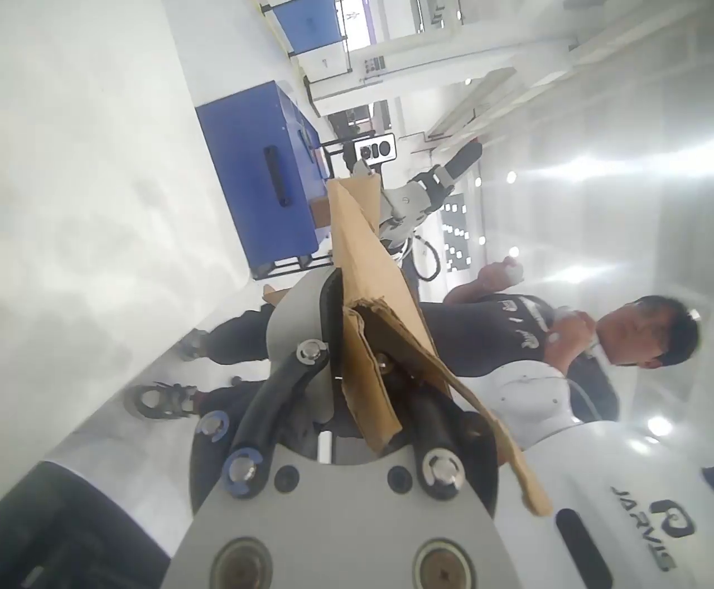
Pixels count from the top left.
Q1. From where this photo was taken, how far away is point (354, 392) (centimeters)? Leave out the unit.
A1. 9.7

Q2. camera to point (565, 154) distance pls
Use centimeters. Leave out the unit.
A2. 454.4

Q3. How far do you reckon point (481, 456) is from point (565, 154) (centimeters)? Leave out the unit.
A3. 646.9

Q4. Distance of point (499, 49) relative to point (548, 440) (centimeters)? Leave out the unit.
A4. 650.2

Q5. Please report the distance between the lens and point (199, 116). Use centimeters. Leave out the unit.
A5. 60.0

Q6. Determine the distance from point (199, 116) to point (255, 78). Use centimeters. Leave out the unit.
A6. 312.0

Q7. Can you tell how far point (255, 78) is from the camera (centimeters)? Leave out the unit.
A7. 288.6

